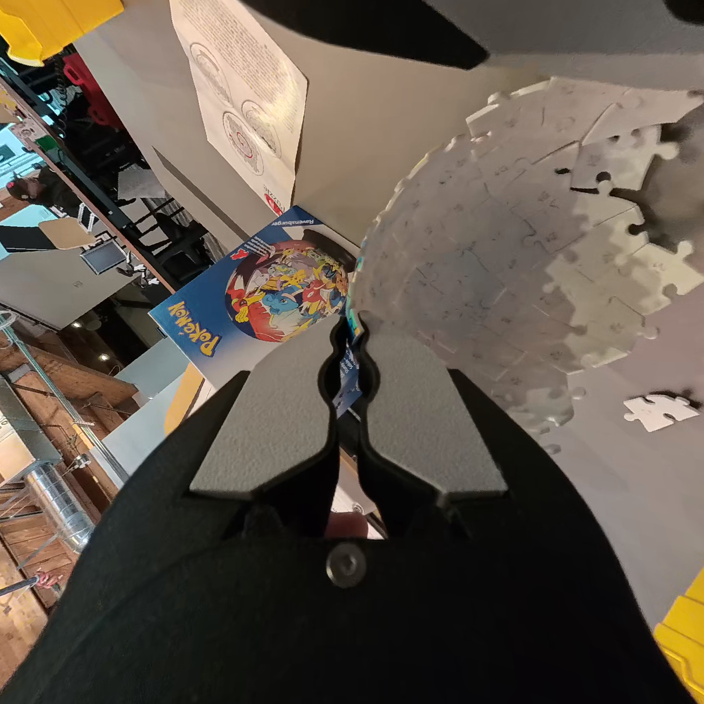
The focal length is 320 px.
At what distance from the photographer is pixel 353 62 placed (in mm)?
181

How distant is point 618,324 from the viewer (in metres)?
0.148

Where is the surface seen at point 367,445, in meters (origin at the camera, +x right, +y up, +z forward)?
(0.003, -0.021, 0.073)

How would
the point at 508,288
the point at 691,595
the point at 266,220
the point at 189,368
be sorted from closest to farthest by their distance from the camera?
the point at 508,288, the point at 691,595, the point at 189,368, the point at 266,220

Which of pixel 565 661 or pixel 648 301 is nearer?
pixel 565 661

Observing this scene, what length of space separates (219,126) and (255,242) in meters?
0.150

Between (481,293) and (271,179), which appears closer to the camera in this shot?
(481,293)

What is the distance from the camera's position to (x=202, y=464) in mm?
69

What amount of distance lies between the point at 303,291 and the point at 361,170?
115 millimetres

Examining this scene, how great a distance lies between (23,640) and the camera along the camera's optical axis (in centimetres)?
227.6

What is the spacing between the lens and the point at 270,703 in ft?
0.127

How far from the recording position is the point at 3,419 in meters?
2.861

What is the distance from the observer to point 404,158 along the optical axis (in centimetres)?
20.4

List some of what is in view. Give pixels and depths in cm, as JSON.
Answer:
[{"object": "printed instruction sheet", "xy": [244, 96], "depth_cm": 27.2}, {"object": "yellow bin", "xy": [46, 5], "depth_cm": 27.4}, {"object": "half-built puzzle ball", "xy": [484, 270], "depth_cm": 17.1}, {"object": "grey worktop", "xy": [380, 134], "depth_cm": 20.3}, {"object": "blue puzzle box", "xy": [257, 291], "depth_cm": 30.7}]

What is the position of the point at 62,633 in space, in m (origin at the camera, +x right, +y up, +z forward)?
(-0.041, -0.040, 0.046)

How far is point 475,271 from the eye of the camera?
0.563ft

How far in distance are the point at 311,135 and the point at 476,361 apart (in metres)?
0.219

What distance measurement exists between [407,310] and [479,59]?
12.1cm
